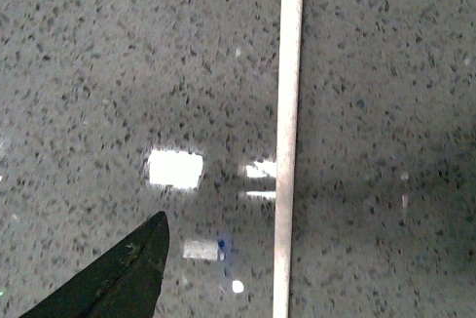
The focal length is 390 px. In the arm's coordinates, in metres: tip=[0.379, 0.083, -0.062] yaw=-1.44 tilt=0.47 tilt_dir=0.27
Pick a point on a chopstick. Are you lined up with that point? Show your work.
Chopstick: pixel (288, 121)
Spot straight below the gripper: (317, 192)
Gap right in the image: about -0.011 m
Gap up in the image: about 0.026 m
Image right, in the arm's axes = (cos(yaw), sin(yaw)) = (cos(-1.44), sin(-1.44)) = (0.130, -0.991)
Image up, in the arm's axes = (-sin(yaw), cos(yaw)) = (0.991, 0.130)
Move = gap right * image right + gap up * image up = -0.011 * (0.130, -0.991) + 0.026 * (0.991, 0.130) = (0.024, 0.014) m
Goal = tip + move = (0.379, 0.083) + (0.024, 0.014) = (0.403, 0.097) m
Distance to move = sqrt(0.024^2 + 0.014^2) = 0.028 m
Lined up (within 0.02 m)? 0.028 >= 0.02, so no
